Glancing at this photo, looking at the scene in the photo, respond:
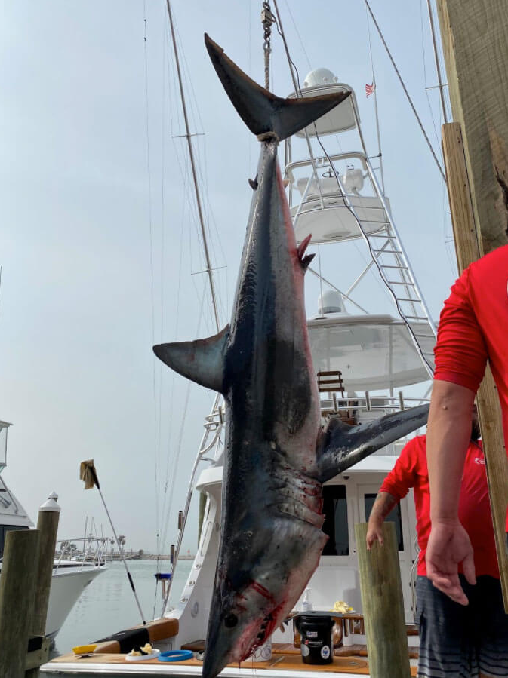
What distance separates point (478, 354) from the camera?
1031 millimetres

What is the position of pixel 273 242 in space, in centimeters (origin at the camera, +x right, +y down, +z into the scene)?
(6, -28, 164)

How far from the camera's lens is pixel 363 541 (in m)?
3.16

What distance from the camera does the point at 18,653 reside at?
3703mm

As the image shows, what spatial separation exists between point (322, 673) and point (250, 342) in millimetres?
3384

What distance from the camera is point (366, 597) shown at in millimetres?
3098

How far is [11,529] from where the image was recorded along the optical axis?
12.5 metres

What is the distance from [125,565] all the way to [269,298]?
5883mm

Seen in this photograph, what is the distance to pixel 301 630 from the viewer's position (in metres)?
4.30

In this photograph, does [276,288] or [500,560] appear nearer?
[500,560]

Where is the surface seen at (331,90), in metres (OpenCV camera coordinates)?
(1.04, -3.33, 7.65)

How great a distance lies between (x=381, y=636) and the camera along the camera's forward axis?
297cm

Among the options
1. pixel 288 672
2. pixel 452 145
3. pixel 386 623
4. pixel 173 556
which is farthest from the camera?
pixel 173 556

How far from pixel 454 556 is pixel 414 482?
164 centimetres

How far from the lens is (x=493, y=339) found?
1.00m

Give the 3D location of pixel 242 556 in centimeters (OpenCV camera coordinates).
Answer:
(-2, 45, 119)

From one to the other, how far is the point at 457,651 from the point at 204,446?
494 centimetres

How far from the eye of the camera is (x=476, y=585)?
89.1 inches

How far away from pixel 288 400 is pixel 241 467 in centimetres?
19

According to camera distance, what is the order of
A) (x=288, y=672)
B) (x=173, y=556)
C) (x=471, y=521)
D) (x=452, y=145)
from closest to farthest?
(x=452, y=145) < (x=471, y=521) < (x=288, y=672) < (x=173, y=556)

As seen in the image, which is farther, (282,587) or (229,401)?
(229,401)

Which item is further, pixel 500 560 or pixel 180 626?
pixel 180 626

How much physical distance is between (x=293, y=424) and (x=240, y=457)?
0.14 m
